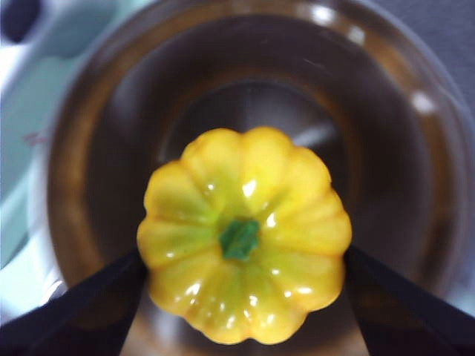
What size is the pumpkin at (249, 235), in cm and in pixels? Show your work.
True size ≈ 6.5 cm
Edges: (137, 235), (350, 235)
Size in pixels = 350 − 137 = 213 px
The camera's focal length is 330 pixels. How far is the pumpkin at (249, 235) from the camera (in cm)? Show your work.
Depth = focal length × true size / size in pixels = 330 × 6.5 / 213 = 10.1 cm
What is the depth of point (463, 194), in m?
0.134
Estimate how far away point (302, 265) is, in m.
0.098
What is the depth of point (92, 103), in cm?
13.4
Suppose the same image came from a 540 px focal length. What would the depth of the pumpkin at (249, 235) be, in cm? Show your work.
Depth = focal length × true size / size in pixels = 540 × 6.5 / 213 = 16.5 cm
